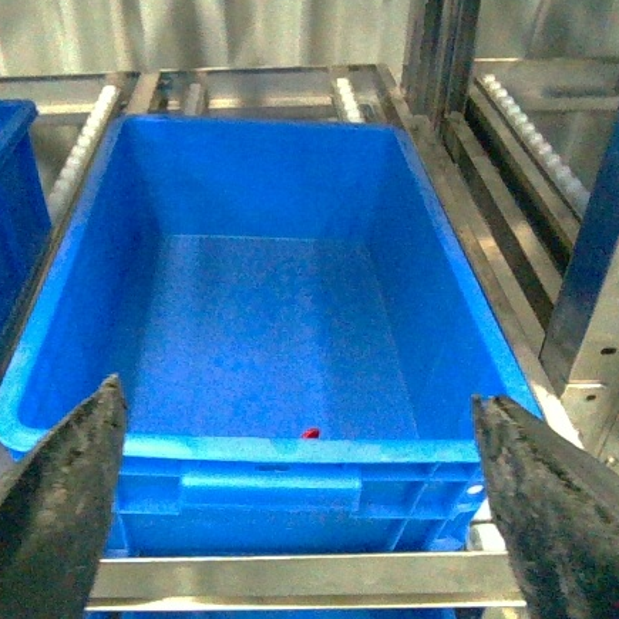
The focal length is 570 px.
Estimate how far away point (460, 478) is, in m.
0.35
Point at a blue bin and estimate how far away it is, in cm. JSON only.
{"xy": [273, 285], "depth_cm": 71.0}
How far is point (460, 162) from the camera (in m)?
1.01
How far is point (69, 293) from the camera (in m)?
0.45
